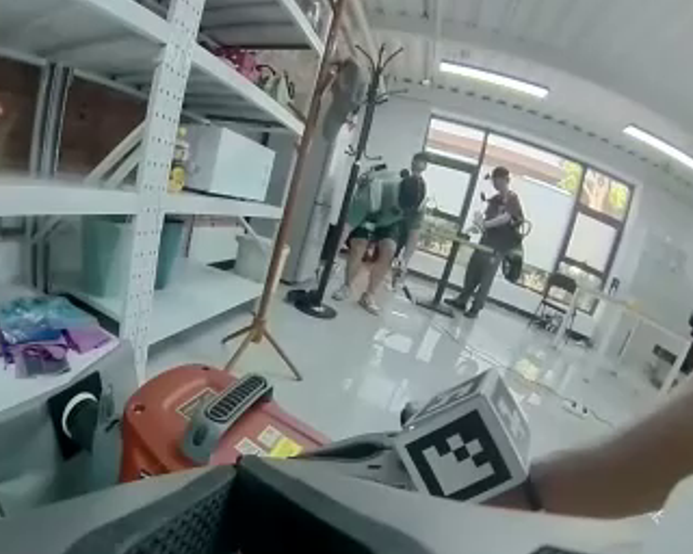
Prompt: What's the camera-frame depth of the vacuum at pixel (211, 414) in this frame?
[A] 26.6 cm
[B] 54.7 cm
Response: A

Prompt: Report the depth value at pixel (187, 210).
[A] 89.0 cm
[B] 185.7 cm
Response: A

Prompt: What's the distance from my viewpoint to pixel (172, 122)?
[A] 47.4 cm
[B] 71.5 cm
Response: B

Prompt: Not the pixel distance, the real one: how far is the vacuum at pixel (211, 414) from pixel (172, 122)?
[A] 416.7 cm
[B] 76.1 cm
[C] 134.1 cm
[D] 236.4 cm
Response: B

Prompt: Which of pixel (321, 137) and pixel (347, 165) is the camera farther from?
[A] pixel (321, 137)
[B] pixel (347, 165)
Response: B

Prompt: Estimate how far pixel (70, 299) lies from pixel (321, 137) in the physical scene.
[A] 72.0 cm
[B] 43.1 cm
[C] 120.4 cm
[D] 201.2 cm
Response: D

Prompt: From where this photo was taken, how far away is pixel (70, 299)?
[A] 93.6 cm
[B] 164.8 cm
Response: A

